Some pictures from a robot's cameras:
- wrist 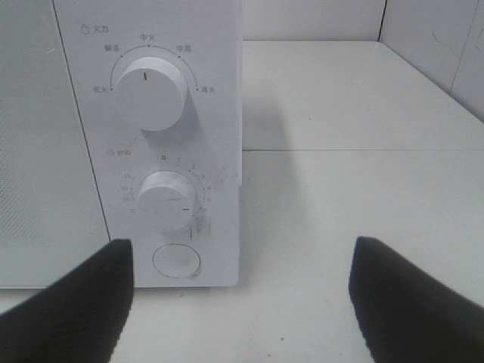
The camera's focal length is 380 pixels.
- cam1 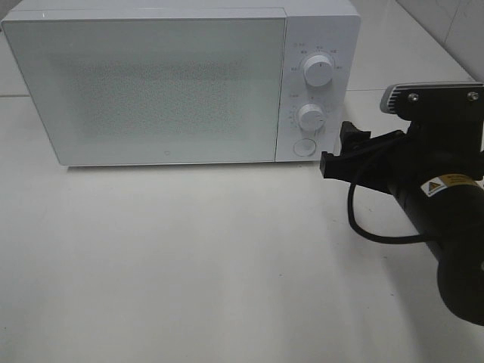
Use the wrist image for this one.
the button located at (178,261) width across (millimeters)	36
